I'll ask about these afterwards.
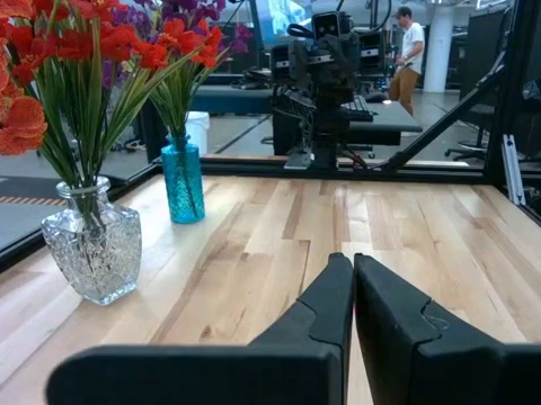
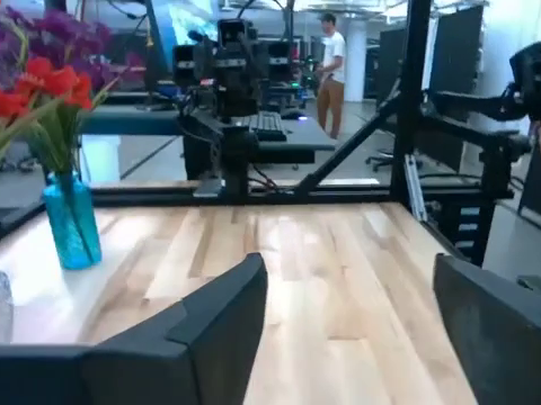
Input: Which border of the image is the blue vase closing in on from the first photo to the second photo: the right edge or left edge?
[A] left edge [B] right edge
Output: [A] left edge
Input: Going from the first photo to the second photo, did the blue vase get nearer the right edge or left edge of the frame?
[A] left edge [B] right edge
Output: [A] left edge
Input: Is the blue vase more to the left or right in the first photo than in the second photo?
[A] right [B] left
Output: [A] right
